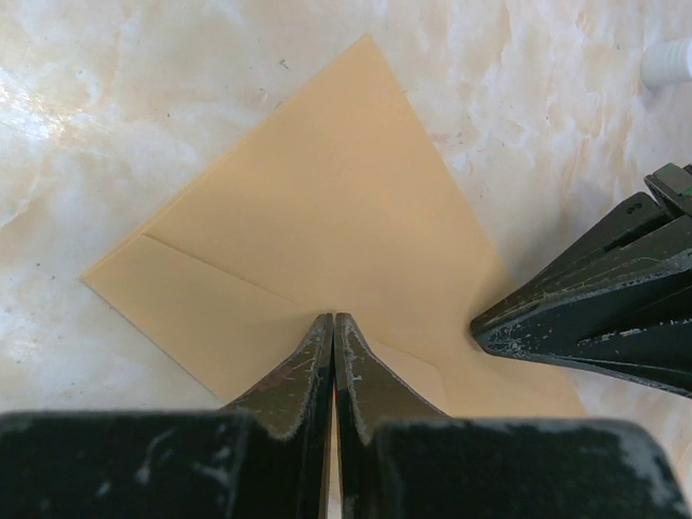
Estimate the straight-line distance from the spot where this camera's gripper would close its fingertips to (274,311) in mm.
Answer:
20

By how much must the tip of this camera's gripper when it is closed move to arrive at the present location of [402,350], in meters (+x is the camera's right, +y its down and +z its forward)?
(0.025, 0.012, 0.023)

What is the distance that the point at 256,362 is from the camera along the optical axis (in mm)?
144

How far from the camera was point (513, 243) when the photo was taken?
194 mm

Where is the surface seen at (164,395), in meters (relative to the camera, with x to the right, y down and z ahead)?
(-0.051, 0.038, 0.132)

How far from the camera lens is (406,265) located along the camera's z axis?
0.168 metres

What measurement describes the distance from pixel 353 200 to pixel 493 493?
0.128m

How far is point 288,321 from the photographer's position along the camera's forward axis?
0.484ft

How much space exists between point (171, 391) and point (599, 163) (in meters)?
0.204

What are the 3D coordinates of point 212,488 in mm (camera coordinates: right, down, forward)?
(-9, 15, 30)

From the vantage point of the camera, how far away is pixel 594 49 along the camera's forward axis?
0.667 feet

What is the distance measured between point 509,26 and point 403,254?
0.318ft

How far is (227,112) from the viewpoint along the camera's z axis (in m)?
0.130

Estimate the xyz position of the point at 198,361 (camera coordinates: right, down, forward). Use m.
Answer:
(-0.043, 0.030, 0.135)

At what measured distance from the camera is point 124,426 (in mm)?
33

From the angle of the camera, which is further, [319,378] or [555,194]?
[555,194]

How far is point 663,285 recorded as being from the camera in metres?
0.152

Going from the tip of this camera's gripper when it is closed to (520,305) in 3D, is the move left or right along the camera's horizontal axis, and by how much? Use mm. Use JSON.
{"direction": "right", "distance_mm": 67}

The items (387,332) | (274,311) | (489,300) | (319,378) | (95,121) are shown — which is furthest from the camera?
(489,300)

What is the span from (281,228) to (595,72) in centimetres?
16.2

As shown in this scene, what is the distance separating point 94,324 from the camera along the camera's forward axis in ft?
0.395

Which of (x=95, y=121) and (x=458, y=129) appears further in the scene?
(x=458, y=129)

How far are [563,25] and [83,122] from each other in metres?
0.184

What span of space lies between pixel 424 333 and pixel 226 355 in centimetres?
7.5

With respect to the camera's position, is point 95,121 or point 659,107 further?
point 659,107

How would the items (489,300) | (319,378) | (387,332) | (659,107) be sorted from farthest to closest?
1. (659,107)
2. (489,300)
3. (387,332)
4. (319,378)

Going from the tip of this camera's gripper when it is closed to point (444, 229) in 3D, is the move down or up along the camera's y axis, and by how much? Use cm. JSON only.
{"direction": "up", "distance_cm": 3.3}
